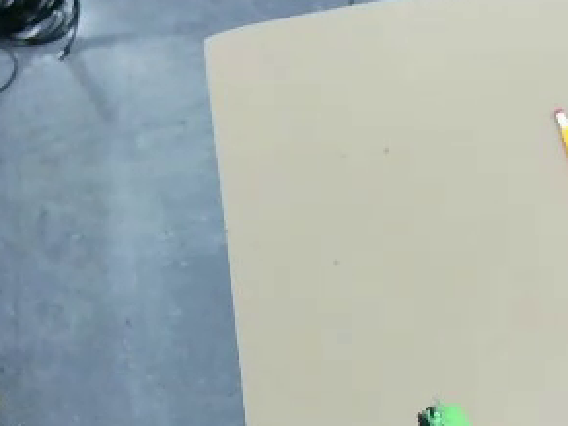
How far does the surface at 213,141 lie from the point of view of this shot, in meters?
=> I'd say 1.574 m.
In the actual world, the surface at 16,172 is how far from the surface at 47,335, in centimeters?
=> That's roughly 43.1 cm.
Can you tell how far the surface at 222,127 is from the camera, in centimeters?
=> Roughly 55.6 cm from the viewpoint.
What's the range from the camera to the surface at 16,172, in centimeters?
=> Its depth is about 161.5 cm.
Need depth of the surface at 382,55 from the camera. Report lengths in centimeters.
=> That's 56.4 cm.
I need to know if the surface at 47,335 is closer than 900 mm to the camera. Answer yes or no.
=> No.
